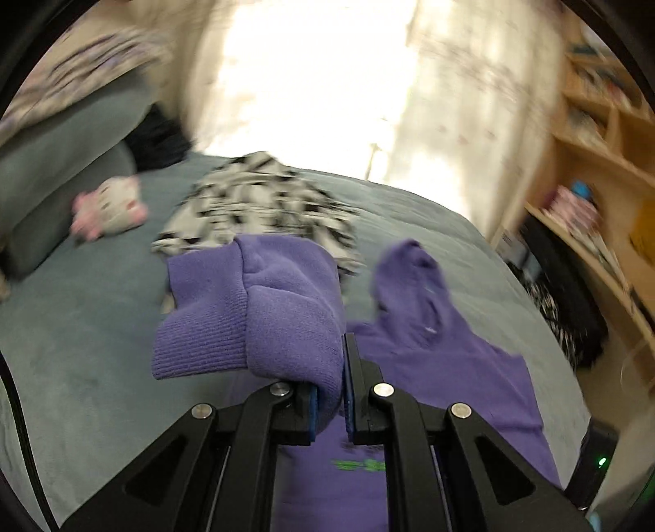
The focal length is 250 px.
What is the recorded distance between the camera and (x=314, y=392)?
0.08 metres

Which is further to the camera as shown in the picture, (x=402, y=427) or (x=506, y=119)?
(x=506, y=119)

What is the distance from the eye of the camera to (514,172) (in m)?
1.00

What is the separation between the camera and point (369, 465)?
0.799 feet

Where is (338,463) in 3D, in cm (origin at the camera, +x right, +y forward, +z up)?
(1.5, 24.1, -22.2)

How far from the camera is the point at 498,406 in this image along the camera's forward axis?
340 mm

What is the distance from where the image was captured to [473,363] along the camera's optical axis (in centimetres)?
41.2

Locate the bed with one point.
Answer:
[82, 368]

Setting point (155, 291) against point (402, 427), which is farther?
point (155, 291)

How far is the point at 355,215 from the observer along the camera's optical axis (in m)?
0.81

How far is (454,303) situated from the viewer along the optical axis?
573mm

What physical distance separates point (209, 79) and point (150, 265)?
1.08m

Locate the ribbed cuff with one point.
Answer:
[201, 340]

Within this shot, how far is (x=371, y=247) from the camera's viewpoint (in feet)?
2.23

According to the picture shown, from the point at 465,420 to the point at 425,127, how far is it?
51.91 inches

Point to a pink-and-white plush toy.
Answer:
(109, 209)

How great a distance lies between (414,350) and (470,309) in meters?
0.27

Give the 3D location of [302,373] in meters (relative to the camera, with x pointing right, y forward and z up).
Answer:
(-0.008, 0.077, -0.031)

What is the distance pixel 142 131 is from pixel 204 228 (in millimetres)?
961

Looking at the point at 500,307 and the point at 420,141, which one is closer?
the point at 500,307
